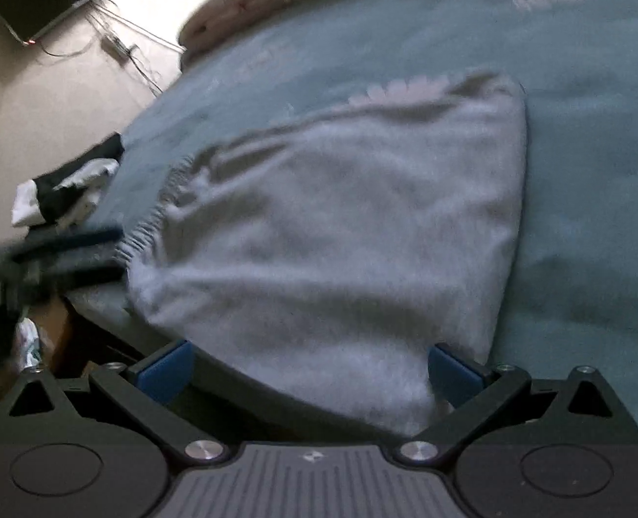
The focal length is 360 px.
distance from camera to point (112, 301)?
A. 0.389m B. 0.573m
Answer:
A
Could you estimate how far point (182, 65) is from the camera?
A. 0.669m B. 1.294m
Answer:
B
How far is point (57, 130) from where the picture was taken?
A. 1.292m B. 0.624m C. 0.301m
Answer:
A
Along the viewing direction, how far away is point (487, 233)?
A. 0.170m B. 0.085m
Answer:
A
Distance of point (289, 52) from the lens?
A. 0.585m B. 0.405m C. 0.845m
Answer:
A
